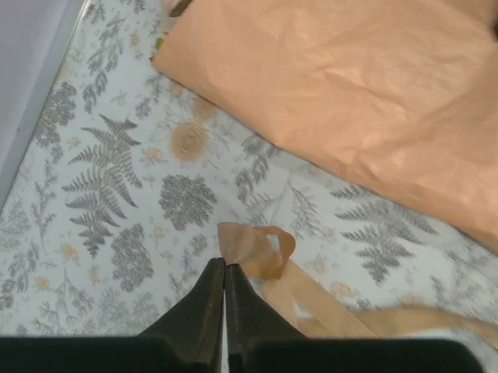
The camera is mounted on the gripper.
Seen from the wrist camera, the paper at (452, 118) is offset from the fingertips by 17.8 cm to the right.
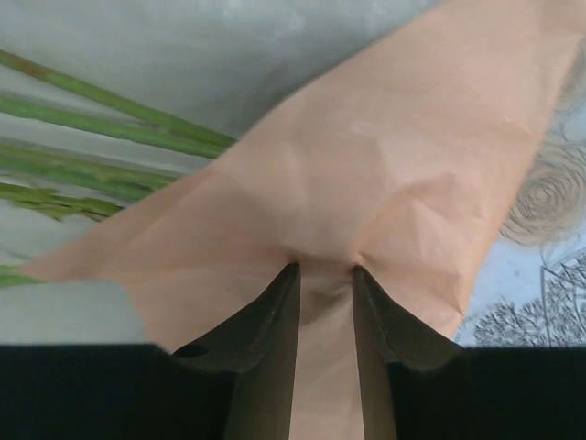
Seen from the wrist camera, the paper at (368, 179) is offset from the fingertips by 1.4 cm to the right.
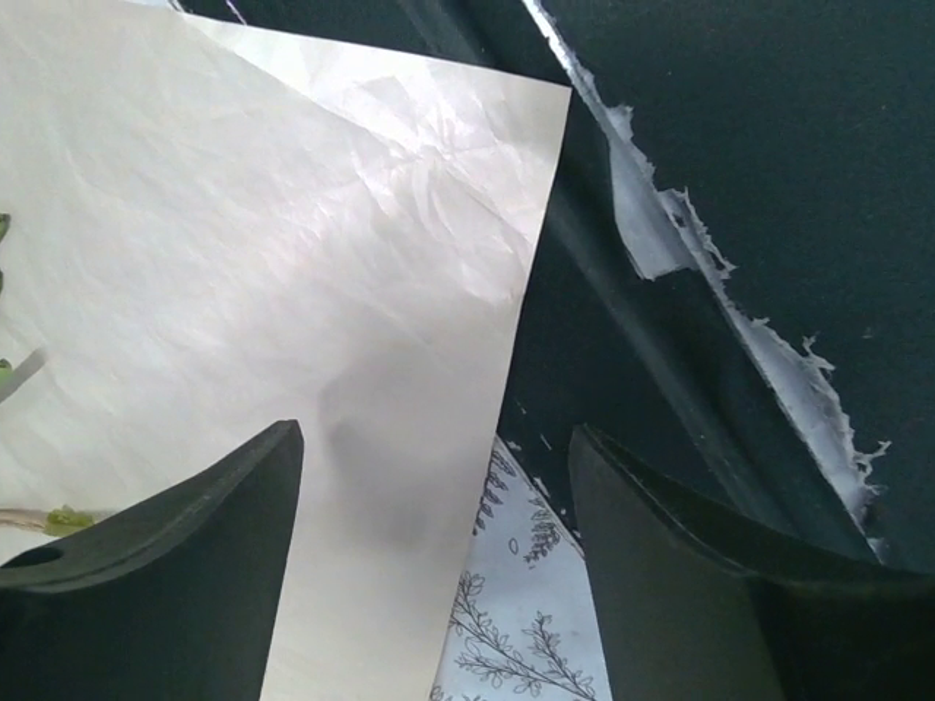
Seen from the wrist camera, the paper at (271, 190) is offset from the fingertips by 3.9 cm to the left.
